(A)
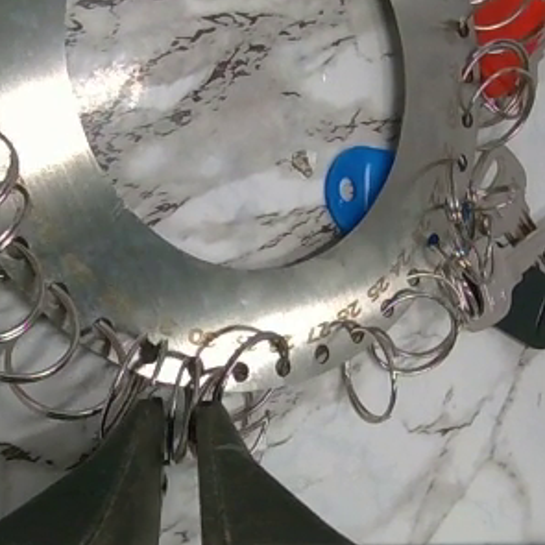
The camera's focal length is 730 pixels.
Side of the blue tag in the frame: right.
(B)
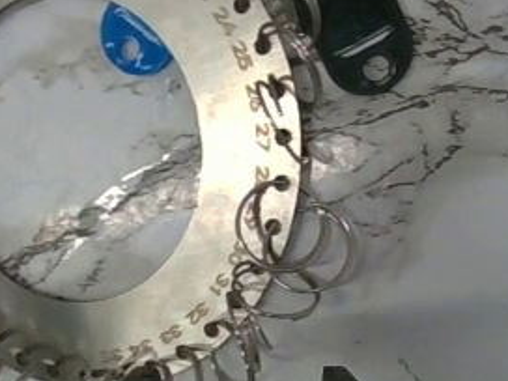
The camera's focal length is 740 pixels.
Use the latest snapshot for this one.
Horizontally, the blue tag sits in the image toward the left.
